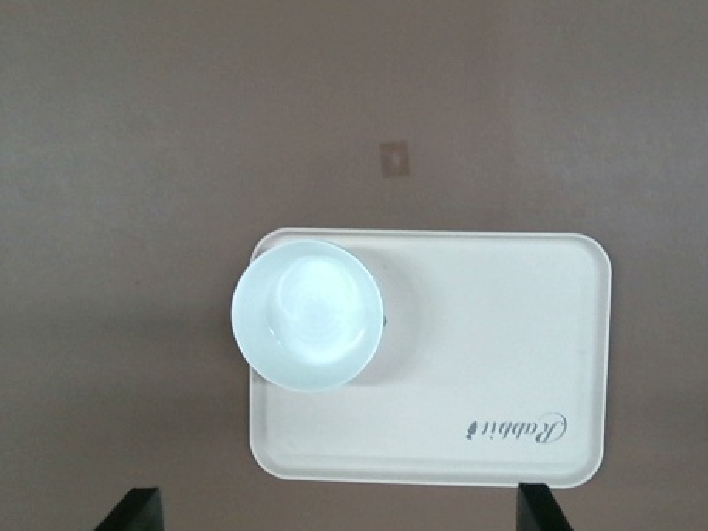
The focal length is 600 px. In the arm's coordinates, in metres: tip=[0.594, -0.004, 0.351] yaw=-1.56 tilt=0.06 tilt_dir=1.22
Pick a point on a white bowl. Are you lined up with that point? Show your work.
White bowl: at (309, 314)
Spot straight below the gripper: (392, 315)
Offset right in the image ≈ -0.069 m
Offset up in the image ≈ 0.004 m
Image right, in the arm's axes = (cos(yaw), sin(yaw)) = (cos(-1.56), sin(-1.56)) = (0.011, -1.000)
Image up, in the arm's axes = (-sin(yaw), cos(yaw)) = (1.000, 0.011)
Move = offset right * image right + offset up * image up = -0.069 * (0.011, -1.000) + 0.004 * (1.000, 0.011) = (0.003, 0.069) m
New position = tip + move = (0.594, -0.004) + (0.003, 0.069) = (0.597, 0.065) m
Length of the move = sqrt(0.003^2 + 0.069^2) = 0.069 m
Lined up (within 0.02 m)? 0.069 >= 0.02, so no
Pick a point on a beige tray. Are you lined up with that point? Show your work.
Beige tray: at (498, 358)
Spot straight below the gripper: (392, 315)
Offset right in the image ≈ 0.091 m
Offset up in the image ≈ -0.040 m
Image right, in the arm's axes = (cos(yaw), sin(yaw)) = (cos(-1.56), sin(-1.56)) = (0.011, -1.000)
Image up, in the arm's axes = (-sin(yaw), cos(yaw)) = (1.000, 0.011)
Move = offset right * image right + offset up * image up = 0.091 * (0.011, -1.000) + (-0.040) * (1.000, 0.011) = (-0.039, -0.091) m
New position = tip + move = (0.594, -0.004) + (-0.039, -0.091) = (0.555, -0.095) m
Length of the move = sqrt((-0.039)^2 + (-0.091)^2) = 0.099 m
Lined up (within 0.02 m)? 0.099 >= 0.02, so no
